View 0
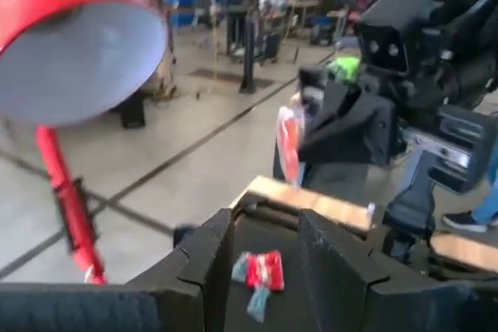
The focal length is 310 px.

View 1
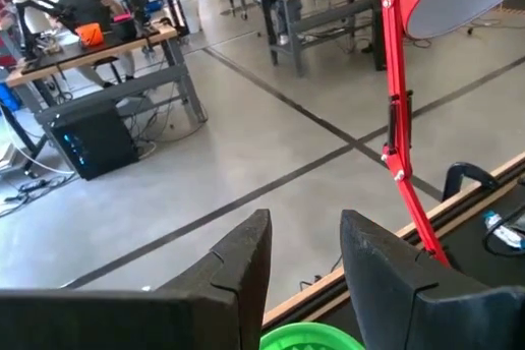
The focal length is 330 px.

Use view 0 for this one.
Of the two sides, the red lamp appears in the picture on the left.
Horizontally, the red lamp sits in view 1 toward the right.
